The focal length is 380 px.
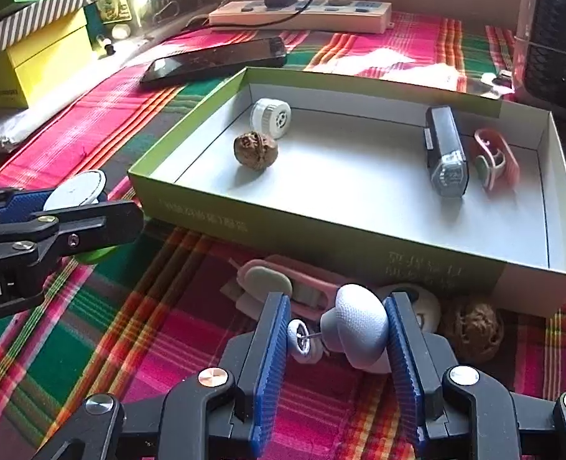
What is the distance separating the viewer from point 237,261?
8.09 inches

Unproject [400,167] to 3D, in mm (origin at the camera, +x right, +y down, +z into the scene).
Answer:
(76, -40, 238)

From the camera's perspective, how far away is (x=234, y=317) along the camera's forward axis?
0.183 meters

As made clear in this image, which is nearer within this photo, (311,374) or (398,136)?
(311,374)

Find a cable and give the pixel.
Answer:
(287, 281)

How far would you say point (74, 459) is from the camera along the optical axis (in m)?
0.059

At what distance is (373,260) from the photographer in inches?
6.63

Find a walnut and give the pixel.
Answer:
(255,150)

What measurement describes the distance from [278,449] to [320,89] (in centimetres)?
24.6

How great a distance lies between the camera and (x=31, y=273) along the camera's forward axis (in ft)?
0.311

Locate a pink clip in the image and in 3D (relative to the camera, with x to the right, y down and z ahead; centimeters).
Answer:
(494,158), at (13.4, -4.5, 21.5)

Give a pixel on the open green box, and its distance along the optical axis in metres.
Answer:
(336, 229), 0.164 metres

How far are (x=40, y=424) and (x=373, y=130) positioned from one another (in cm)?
28.4

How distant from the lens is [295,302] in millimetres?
168

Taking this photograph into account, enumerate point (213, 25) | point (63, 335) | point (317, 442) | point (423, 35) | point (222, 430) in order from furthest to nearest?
point (213, 25) > point (423, 35) > point (63, 335) > point (317, 442) > point (222, 430)

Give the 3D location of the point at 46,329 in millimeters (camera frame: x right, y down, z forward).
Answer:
(-140, 59, 188)

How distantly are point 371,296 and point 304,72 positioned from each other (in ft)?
0.715

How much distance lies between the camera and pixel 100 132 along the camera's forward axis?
13.12 inches

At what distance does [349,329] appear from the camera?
104 mm

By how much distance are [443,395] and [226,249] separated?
15.5 cm

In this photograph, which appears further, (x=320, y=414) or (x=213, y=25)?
(x=213, y=25)

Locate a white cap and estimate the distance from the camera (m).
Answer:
(270,114), 0.257 m
